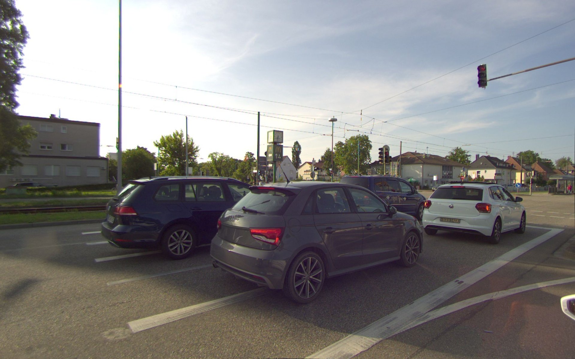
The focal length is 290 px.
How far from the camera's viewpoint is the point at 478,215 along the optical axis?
6971mm

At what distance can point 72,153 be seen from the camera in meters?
51.5

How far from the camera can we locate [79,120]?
52.9m

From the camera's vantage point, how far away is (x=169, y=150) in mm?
51225

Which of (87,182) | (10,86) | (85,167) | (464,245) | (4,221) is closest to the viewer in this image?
(464,245)

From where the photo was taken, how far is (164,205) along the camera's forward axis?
5210 mm

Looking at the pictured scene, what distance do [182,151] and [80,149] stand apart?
1855cm

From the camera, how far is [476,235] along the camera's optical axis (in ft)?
25.0

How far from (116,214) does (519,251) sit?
7786mm

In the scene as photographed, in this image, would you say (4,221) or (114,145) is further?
(114,145)

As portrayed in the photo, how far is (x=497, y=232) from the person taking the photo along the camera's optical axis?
831 centimetres

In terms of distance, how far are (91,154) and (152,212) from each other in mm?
58679

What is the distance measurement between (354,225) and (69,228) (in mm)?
7339

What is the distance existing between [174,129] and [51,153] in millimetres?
20144

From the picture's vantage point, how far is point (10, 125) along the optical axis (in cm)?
2891

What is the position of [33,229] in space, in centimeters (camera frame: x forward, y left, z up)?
(720, 626, -112)

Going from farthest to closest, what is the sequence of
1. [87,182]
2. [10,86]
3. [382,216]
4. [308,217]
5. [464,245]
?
[87,182] → [10,86] → [464,245] → [382,216] → [308,217]

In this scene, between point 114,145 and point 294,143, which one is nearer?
point 114,145

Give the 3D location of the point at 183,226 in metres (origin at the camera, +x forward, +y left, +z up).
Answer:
(5.28, 1.90, -0.78)

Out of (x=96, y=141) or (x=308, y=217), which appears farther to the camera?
(x=96, y=141)

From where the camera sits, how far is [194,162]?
52.7 m

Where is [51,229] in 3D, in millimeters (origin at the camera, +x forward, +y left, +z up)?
(7308, 5906, -1137)

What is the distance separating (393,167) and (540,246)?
53.1m
